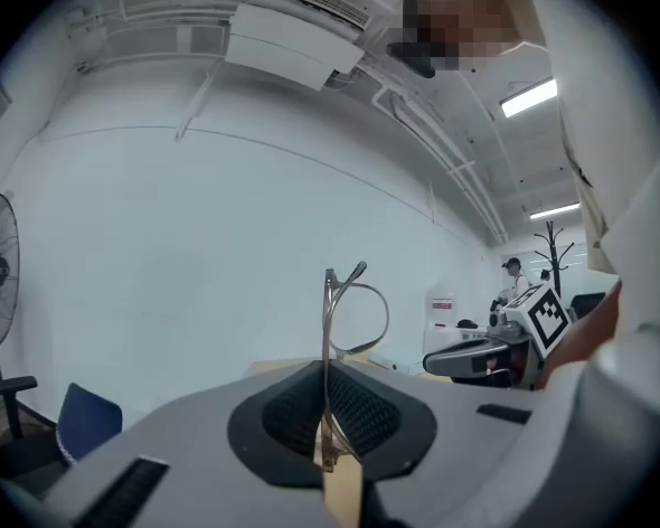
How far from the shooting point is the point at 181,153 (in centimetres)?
70.1

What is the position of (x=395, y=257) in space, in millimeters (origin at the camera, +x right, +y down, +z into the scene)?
(588, -58, 1471)

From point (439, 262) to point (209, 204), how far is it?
92.98 inches

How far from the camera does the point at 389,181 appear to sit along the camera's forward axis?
162.1cm

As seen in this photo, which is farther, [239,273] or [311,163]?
[311,163]

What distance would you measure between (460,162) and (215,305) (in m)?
2.862

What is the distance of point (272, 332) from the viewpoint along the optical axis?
845mm

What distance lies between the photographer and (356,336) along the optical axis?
112.8 centimetres

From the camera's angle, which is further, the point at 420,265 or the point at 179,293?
the point at 420,265

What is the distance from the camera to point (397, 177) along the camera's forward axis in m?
1.725

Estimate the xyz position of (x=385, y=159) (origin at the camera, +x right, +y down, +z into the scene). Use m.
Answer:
(0.616, -1.158, 1.673)

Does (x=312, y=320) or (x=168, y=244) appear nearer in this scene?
(x=168, y=244)

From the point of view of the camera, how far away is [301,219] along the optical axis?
1.047m

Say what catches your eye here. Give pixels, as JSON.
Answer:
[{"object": "glasses", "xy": [329, 311]}]

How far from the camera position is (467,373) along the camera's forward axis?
0.454ft

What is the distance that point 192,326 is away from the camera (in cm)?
64.5

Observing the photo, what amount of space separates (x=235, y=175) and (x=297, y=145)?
1.769 ft

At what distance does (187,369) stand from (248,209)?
3.015ft
